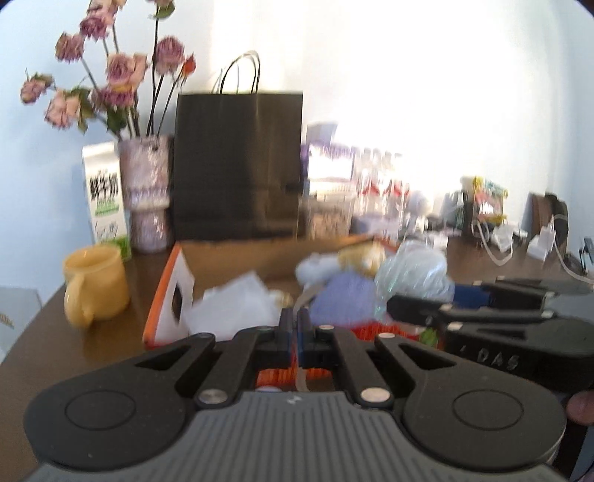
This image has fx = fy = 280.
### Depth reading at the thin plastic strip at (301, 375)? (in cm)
Around 23.5cm

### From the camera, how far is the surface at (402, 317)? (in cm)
Around 17.7cm

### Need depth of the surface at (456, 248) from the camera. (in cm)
Around 63.5cm

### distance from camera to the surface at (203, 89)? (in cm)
Around 53.5cm

